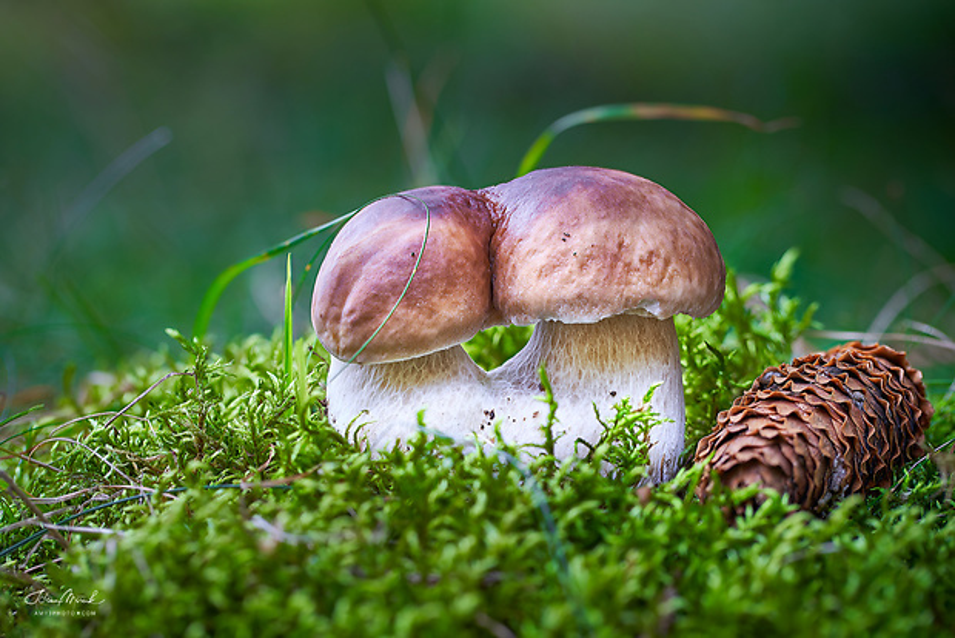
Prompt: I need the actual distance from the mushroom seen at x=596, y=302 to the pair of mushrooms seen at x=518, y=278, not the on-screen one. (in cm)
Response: ~2.4 centimetres

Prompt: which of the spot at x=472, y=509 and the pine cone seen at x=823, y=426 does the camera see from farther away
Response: the pine cone seen at x=823, y=426

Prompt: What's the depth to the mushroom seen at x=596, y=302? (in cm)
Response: ~20.5 centimetres

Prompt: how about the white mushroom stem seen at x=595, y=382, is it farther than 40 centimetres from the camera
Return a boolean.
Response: false

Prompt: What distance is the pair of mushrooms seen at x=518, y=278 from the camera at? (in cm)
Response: ~21.1 centimetres

